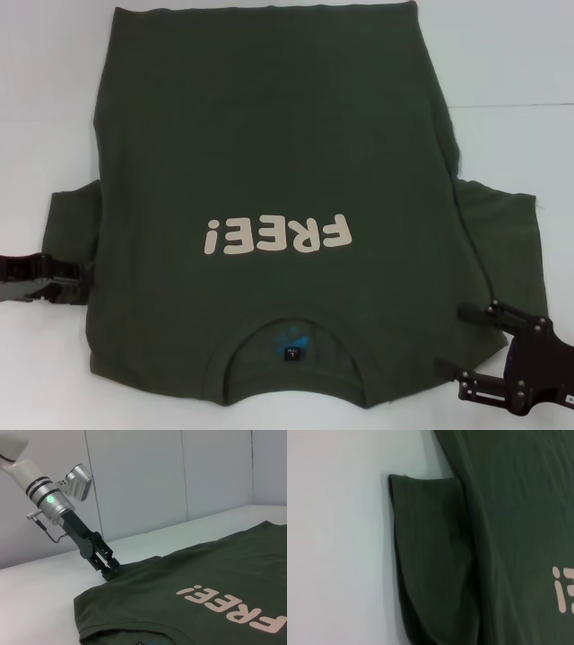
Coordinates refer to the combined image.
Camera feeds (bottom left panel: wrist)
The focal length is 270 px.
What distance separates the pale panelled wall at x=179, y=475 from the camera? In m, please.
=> 1.083 metres.
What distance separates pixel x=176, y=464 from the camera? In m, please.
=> 1.068 metres.
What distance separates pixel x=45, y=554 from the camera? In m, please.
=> 0.863 metres.
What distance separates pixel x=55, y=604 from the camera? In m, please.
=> 0.503 metres.
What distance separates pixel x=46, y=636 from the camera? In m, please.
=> 0.403 metres.
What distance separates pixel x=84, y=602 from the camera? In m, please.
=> 0.471 metres.
